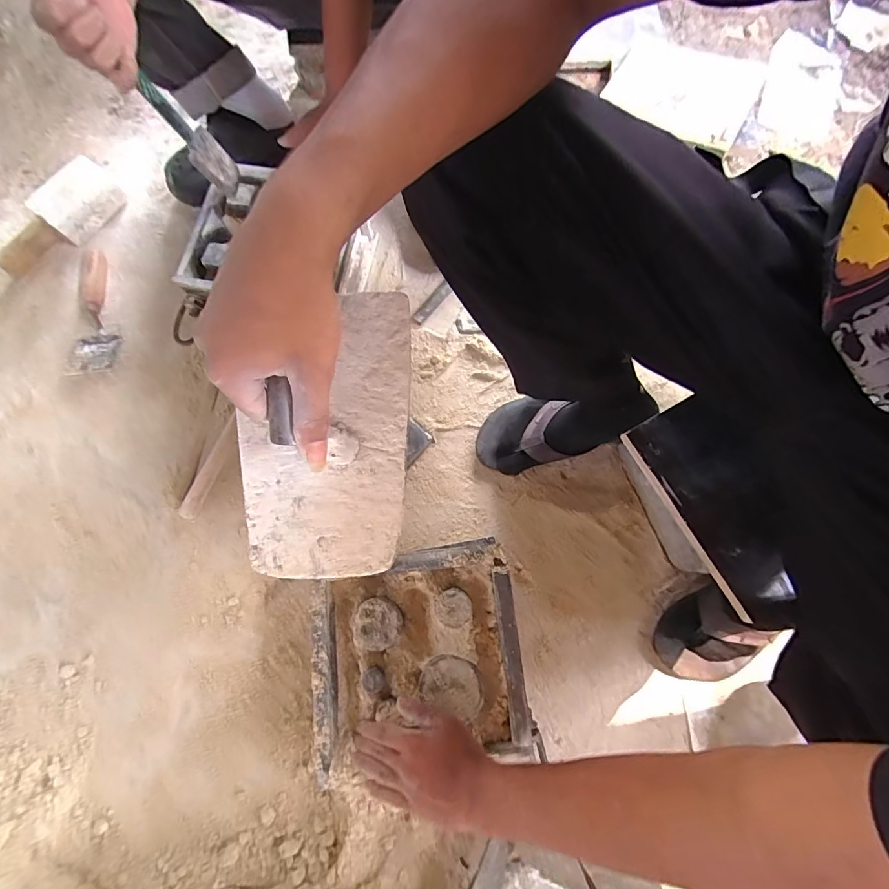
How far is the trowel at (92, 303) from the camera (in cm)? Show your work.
Edges: (102, 251), (89, 373)
Physical size: about 21.2 cm
Size in pixels = sqrt((102 - 89)^2 + (373 - 251)^2) = 123 px
Focal length: about 430 px
Depth = focal length * physical size / size in pixels = 430 * 21.2 / 123 = 74.1 cm
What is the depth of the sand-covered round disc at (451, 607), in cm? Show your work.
Edges: (453, 587), (453, 628)
Physical size: about 5.0 cm
Size in pixels = 628 - 587 = 41 px
Depth = focal length * physical size / size in pixels = 430 * 5.0 / 41 = 52.4 cm
